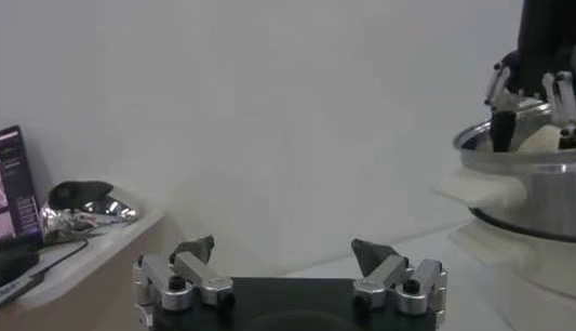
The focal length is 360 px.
Operator: Relative to the camera, is the point at <233, 2> nearer than the point at <453, 298>?
(A) No
(B) Yes
Robot: (A) No
Operator: Relative to the camera, is the point at <292, 1> nearer than the point at <554, 226>?
(A) Yes
(B) No
Robot: (B) No
Operator: How far is the point at <197, 164> from where the picture was taken?
(A) 124.9 cm
(B) 73.6 cm
Robot: (B) 73.6 cm
Operator: distance from camera to the point at <176, 227>?
(A) 42.5 cm
(B) 23.7 cm
(C) 76.1 cm
(D) 13.2 cm
Robot: (C) 76.1 cm
